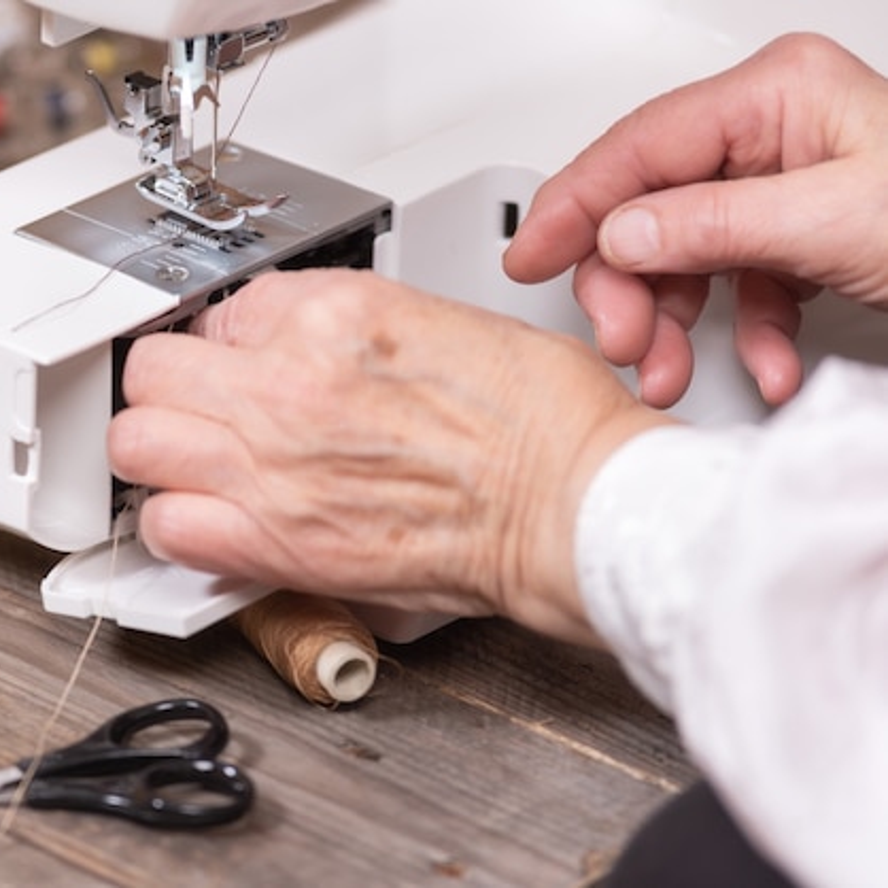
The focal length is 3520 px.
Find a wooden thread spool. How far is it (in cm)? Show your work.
Position in the image: (313, 644)
Edges: (249, 606), (374, 682)
Span in the image = sqrt((374 - 249)**2 + (682 - 606)**2) = 146 px
Real span ~ 3.3 cm
Depth = focal length * real span / span in the image = 3520 * 3.3 / 146 = 79.6 cm
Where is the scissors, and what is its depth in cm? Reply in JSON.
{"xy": [92, 776], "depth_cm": 74.8}
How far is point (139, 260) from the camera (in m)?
0.78
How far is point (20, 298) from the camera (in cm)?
76.9
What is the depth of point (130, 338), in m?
0.78
